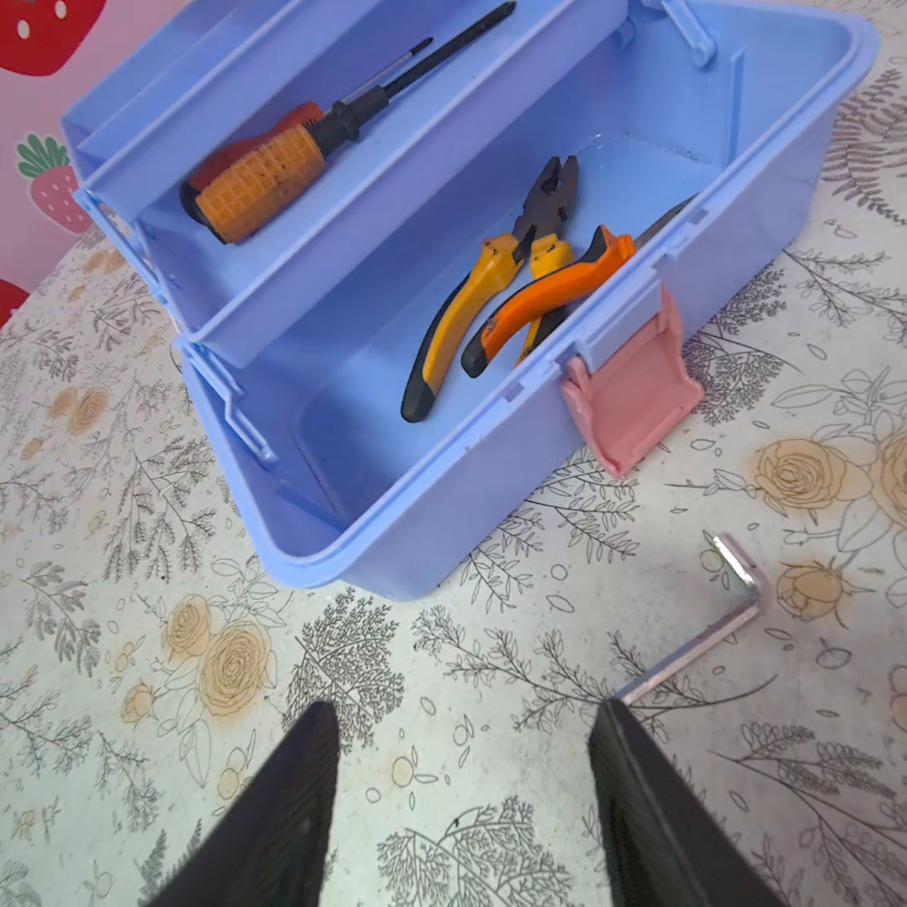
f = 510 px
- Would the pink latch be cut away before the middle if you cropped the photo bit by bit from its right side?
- yes
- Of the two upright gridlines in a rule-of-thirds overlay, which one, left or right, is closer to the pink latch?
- right
